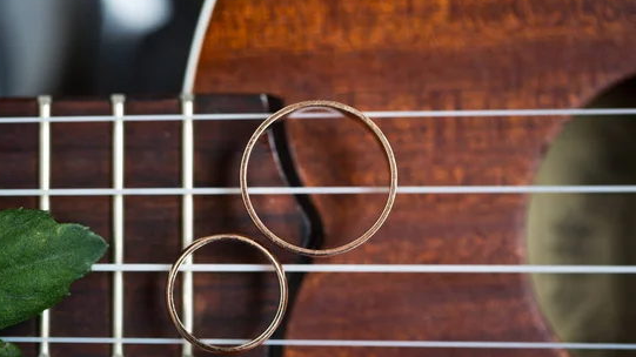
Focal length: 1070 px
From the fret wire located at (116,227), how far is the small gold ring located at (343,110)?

Approx. 4.2 cm

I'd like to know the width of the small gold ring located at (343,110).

Approx. 2.3 cm

